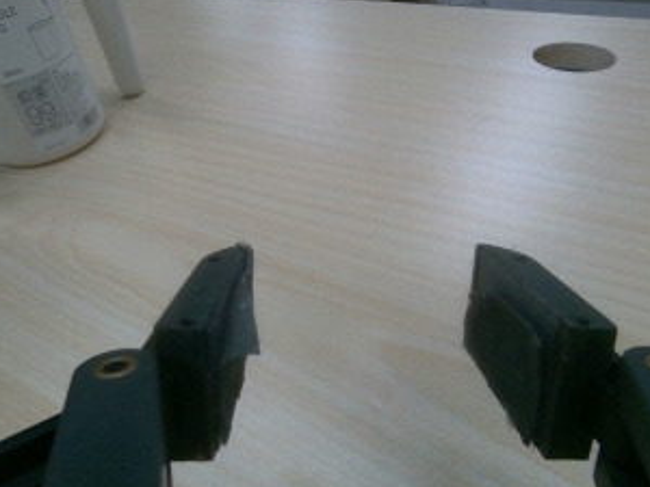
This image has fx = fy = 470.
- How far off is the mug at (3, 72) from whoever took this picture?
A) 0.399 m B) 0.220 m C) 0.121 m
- B
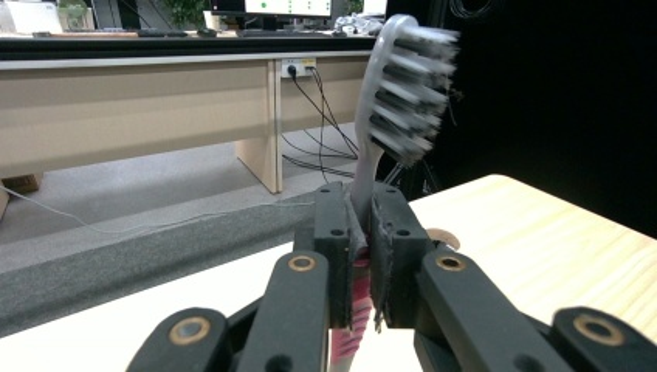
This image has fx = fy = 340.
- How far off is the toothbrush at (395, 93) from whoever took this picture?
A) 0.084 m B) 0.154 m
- A
